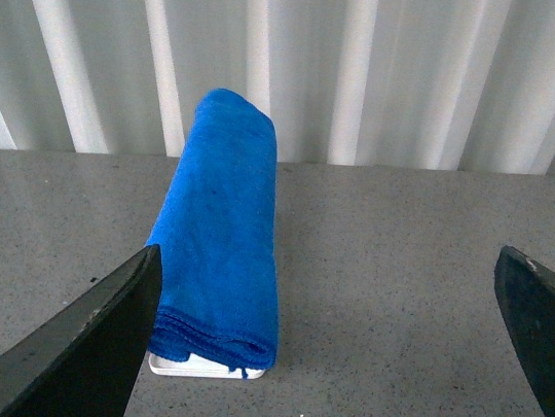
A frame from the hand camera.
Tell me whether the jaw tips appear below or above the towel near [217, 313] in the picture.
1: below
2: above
2
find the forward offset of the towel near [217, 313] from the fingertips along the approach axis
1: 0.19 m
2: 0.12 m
2
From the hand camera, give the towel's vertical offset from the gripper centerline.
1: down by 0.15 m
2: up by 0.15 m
1
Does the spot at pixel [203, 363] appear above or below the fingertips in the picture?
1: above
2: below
2
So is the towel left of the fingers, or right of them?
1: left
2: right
1
